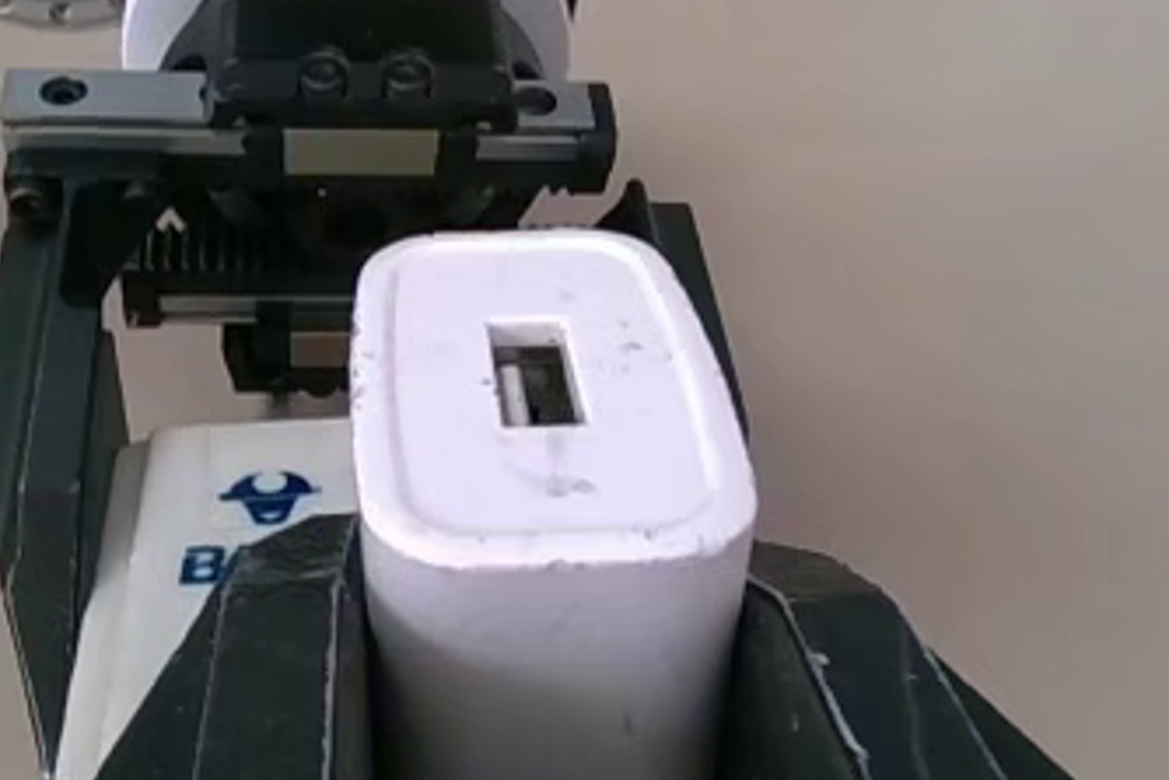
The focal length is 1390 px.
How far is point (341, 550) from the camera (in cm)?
9.0
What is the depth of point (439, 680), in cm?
8.1
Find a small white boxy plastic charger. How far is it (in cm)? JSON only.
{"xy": [551, 648], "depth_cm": 7.9}
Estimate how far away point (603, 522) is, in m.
0.078
